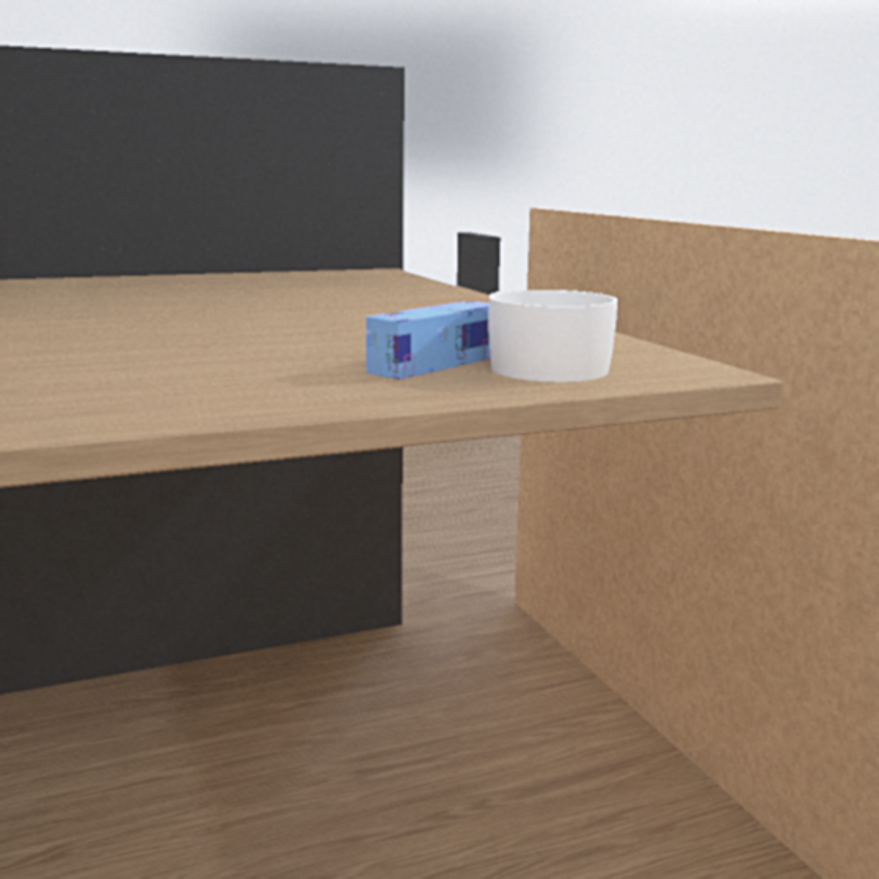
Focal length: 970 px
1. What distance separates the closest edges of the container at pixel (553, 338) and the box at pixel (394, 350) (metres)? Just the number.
0.014
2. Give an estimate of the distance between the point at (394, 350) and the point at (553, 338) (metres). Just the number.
0.157
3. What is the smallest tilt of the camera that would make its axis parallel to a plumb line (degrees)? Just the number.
74
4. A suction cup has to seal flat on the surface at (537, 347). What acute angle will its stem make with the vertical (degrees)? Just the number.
86
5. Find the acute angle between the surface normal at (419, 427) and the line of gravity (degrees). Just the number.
90
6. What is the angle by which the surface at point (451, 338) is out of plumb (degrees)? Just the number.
0
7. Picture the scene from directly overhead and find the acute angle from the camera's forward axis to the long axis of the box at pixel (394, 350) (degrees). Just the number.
40
